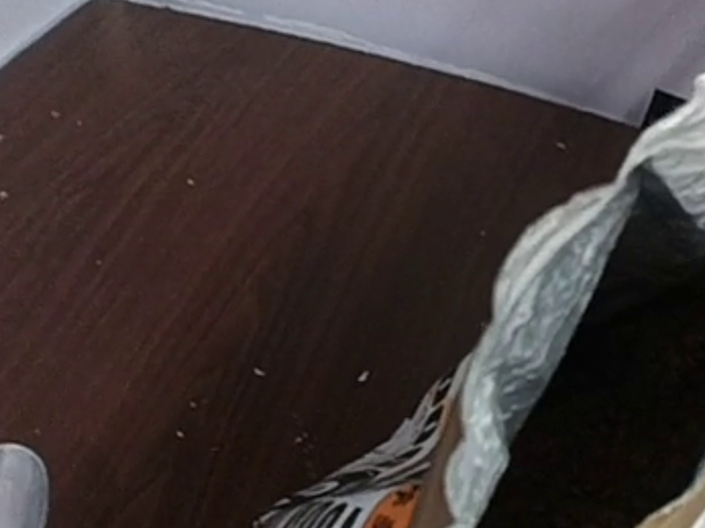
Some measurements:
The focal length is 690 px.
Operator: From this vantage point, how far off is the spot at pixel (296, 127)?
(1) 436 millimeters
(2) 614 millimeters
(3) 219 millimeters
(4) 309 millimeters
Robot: 2
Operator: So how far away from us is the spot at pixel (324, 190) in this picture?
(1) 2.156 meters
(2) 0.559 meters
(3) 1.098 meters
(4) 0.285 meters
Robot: 2
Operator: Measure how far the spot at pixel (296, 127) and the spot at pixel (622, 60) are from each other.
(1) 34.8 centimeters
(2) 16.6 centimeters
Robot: 1
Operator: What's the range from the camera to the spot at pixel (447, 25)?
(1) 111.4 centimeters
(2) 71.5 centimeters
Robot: 2
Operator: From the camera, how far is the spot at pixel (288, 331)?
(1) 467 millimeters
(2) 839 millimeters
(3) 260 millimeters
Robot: 1
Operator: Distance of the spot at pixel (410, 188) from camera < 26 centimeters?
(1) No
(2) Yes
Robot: 1
